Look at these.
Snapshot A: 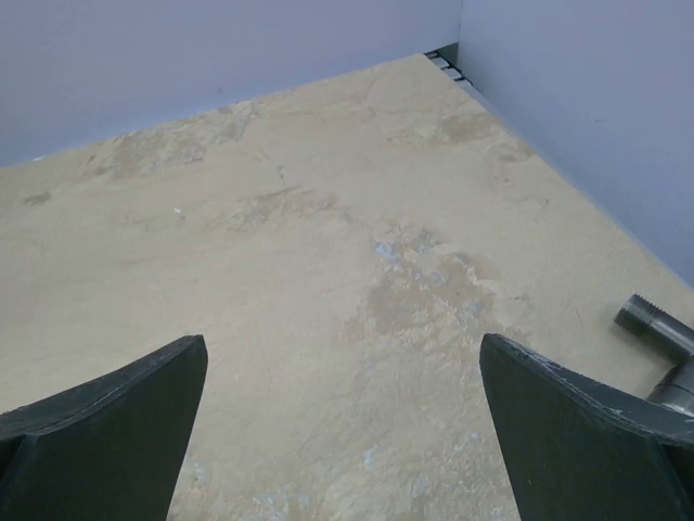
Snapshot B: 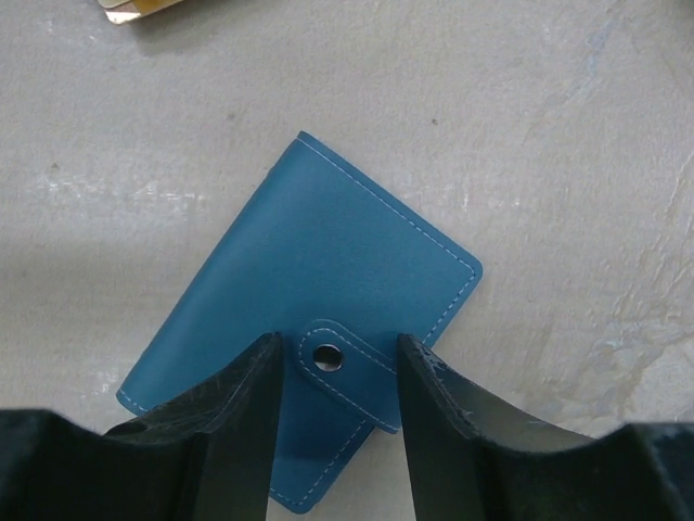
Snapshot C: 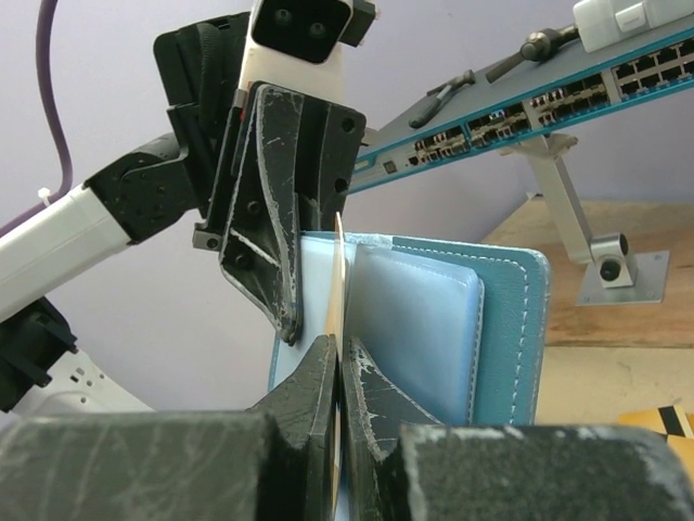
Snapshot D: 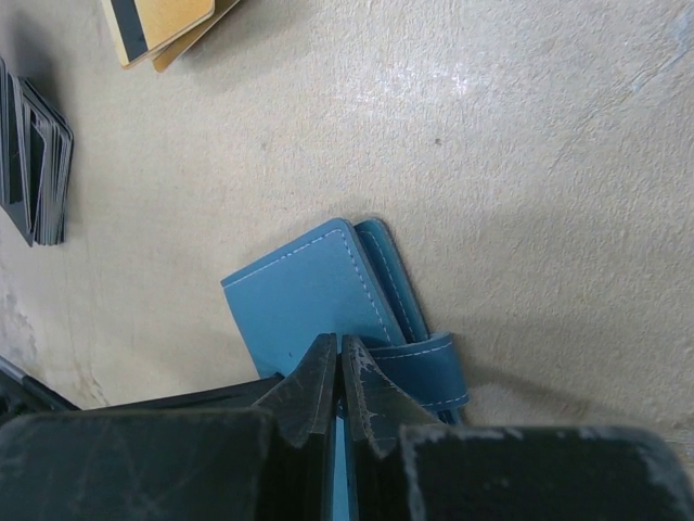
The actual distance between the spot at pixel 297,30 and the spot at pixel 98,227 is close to 17.9 centimetres.
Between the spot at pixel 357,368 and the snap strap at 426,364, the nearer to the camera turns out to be the spot at pixel 357,368.
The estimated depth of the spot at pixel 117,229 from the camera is 25.2 centimetres.
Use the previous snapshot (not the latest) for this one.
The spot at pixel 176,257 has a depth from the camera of 73.9 centimetres.
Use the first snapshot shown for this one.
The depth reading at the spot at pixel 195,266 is 33.4 centimetres.
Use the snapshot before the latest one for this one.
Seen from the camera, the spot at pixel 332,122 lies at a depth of 23.8 centimetres.
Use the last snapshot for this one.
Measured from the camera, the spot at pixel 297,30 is 14.9 centimetres away.
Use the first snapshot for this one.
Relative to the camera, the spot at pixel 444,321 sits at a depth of 28.3 centimetres.
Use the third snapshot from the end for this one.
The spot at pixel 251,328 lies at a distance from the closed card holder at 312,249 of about 3.3 centimetres.
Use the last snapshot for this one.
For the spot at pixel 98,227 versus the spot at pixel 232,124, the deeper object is the spot at pixel 98,227.
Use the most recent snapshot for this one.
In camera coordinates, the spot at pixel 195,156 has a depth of 19.6 centimetres.
